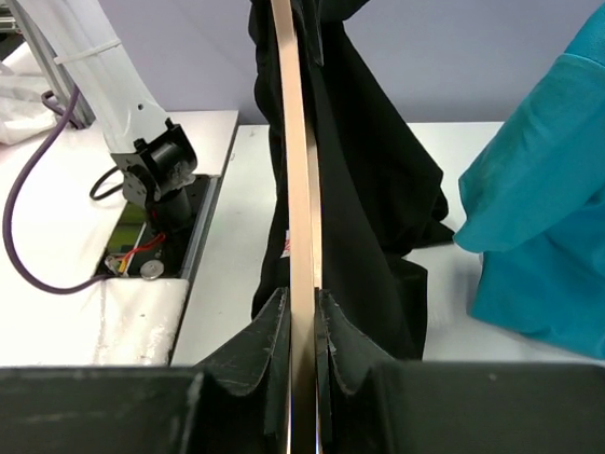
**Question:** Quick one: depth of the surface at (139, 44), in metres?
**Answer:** 0.712

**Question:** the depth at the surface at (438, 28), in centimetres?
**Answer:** 67.0

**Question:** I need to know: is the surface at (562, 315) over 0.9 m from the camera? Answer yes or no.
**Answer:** No.

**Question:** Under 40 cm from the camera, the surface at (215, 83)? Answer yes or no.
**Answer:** No.

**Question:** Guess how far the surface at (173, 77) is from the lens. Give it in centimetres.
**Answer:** 75.0

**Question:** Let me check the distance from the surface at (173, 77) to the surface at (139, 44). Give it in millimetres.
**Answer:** 72

